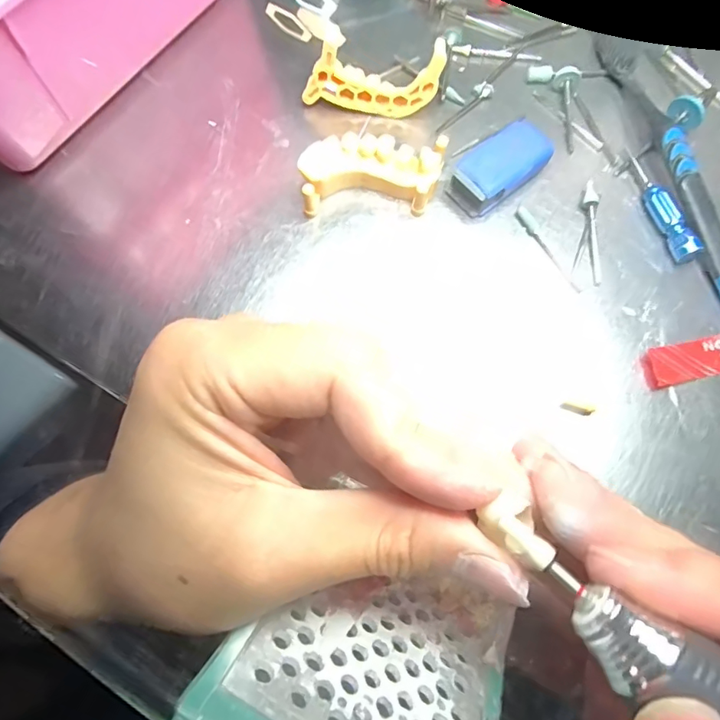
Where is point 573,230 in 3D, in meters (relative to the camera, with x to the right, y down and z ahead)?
(0.095, -0.058, 0.214)

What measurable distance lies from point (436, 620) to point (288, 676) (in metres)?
0.056

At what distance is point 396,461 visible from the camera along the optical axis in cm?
9.9

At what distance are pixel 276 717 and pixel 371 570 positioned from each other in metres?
0.038

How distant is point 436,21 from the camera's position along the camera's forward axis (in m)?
0.255

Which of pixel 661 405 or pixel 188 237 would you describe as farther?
pixel 188 237

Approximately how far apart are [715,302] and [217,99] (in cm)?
24.4

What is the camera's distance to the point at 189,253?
208 millimetres

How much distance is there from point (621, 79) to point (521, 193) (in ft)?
0.289

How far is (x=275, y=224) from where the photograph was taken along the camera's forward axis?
0.214 metres

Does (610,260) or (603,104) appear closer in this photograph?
(610,260)

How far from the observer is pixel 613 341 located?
200 mm

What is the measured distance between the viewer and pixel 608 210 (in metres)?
0.217

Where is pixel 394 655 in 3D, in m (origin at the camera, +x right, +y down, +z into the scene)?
(0.010, 0.082, 0.134)

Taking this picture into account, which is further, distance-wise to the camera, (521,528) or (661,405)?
(661,405)

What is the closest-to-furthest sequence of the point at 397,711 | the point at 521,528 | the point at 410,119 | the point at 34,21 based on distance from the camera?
the point at 521,528 → the point at 397,711 → the point at 34,21 → the point at 410,119

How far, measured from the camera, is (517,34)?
251 millimetres

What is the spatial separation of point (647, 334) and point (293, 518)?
0.167 m

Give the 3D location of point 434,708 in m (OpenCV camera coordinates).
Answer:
(0.019, 0.091, 0.125)

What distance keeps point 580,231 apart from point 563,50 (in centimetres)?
10.7

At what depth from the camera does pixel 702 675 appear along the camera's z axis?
0.083 m

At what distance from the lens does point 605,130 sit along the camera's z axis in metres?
0.233

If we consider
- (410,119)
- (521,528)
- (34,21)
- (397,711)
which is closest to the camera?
(521,528)
